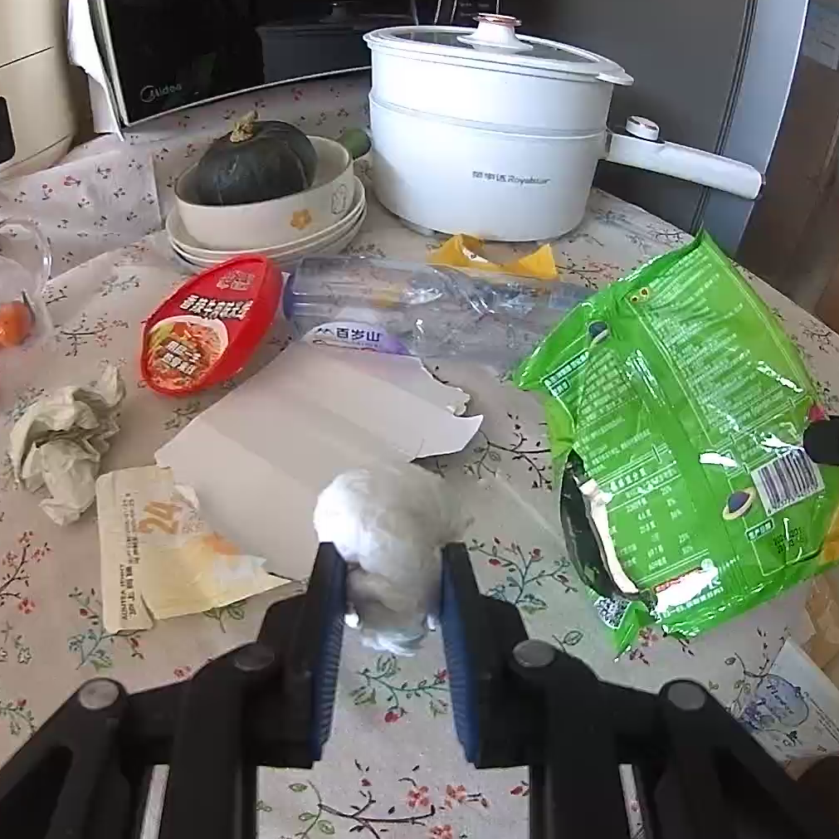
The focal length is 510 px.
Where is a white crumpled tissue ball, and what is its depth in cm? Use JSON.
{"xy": [388, 527], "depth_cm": 10.9}
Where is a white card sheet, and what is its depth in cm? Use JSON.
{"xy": [323, 426], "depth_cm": 29.3}
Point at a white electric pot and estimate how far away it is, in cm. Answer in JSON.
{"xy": [486, 142], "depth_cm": 34.6}
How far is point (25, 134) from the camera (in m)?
0.36
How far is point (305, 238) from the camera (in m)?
0.36
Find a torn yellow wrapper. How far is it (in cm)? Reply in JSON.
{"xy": [163, 550], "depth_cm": 23.7}
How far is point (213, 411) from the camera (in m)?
0.29
